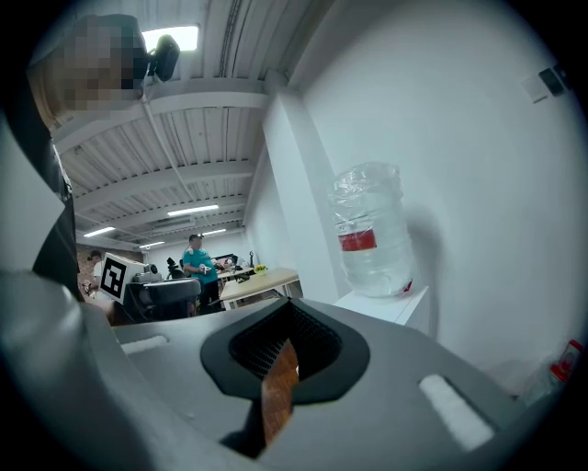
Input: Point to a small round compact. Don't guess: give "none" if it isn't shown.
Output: none
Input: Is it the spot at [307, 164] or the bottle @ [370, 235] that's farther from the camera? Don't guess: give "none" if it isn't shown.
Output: The spot at [307, 164], by depth.
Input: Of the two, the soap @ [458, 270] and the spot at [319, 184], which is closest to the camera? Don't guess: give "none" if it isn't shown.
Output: none
